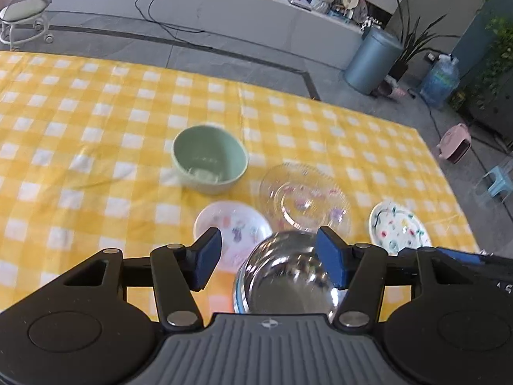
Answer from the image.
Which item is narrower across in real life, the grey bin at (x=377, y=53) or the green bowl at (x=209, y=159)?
green bowl

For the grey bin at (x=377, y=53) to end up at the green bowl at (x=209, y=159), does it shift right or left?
left

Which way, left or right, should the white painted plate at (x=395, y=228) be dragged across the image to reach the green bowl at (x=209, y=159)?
left

